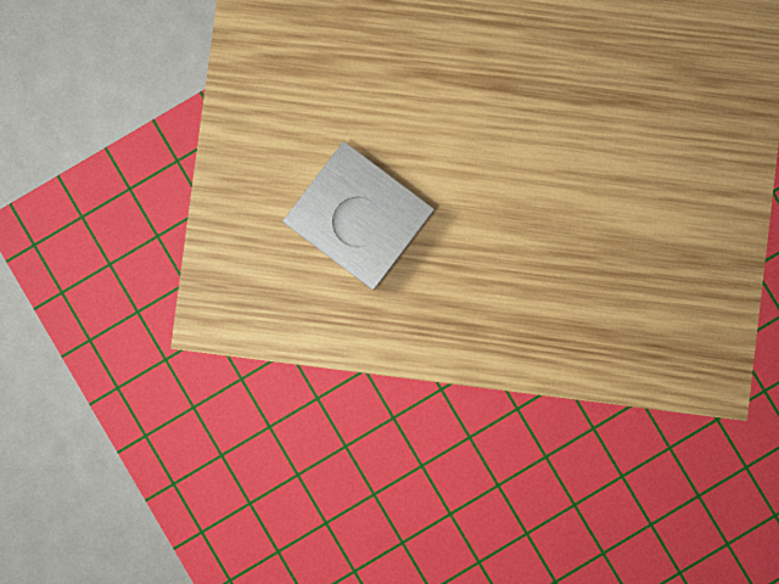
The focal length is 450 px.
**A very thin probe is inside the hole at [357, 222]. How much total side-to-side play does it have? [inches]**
1.5 inches

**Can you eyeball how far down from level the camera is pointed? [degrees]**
89 deg

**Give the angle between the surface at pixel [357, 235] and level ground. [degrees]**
0 deg

